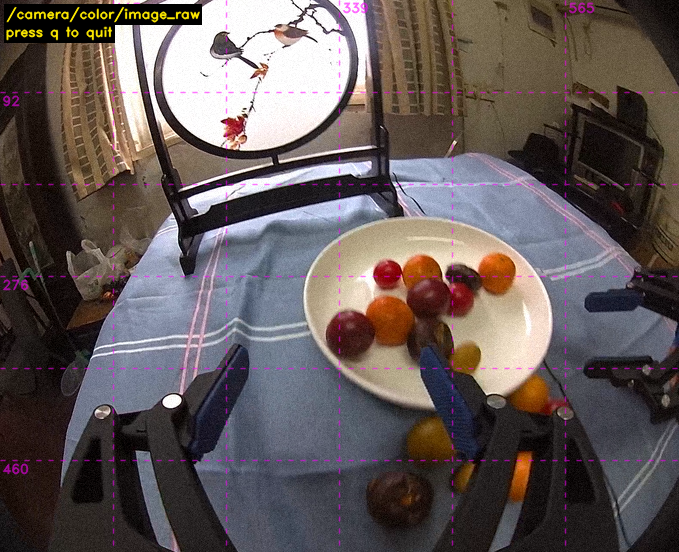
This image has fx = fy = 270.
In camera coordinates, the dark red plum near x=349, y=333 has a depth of 0.198 meters.
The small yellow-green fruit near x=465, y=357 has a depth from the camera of 0.178 meters.
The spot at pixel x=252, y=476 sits 0.144 meters from the camera.
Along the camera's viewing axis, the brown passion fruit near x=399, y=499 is 0.116 meters out.
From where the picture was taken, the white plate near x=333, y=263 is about 0.297 meters away.
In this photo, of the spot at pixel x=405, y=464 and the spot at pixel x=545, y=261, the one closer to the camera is the spot at pixel x=405, y=464.
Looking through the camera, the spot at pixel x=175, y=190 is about 0.341 meters away.
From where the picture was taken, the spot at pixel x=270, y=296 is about 0.300 meters away.
